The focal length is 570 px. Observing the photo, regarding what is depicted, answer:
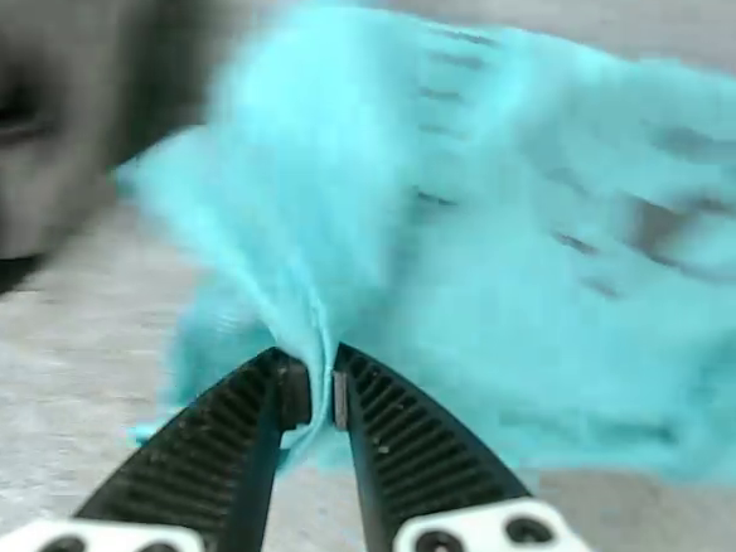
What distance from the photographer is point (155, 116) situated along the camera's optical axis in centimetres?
16.1

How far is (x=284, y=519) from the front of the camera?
9.17 inches

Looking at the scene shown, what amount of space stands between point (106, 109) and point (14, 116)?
0.083 ft

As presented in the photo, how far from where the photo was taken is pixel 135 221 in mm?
174

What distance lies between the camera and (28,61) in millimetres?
135

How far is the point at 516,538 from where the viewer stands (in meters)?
0.076

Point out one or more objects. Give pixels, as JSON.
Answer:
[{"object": "teal shirt", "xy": [522, 279]}]

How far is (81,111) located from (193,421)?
8.8 cm

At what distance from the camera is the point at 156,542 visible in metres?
0.071

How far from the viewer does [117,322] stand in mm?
189

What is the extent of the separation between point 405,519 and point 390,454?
0.014 meters

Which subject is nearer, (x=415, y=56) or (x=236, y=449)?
(x=236, y=449)

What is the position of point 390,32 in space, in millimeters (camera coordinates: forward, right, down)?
(144, 6, -61)

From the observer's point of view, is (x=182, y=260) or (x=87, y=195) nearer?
(x=87, y=195)

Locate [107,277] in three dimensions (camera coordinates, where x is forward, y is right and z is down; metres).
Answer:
(0.182, -0.084, 0.001)

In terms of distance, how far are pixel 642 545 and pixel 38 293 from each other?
25.1 cm

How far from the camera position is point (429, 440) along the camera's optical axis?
9.5cm
